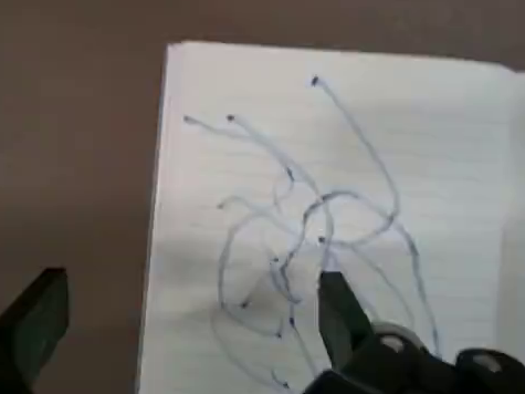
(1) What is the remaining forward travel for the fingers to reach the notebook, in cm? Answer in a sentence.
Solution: The axial distance from the jaws to the notebook is 2.2 cm.
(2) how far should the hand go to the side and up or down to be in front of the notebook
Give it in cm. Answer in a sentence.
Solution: Before approaching the notebook, the arm must first move 8.6 cm to the right and 3.3 cm up.
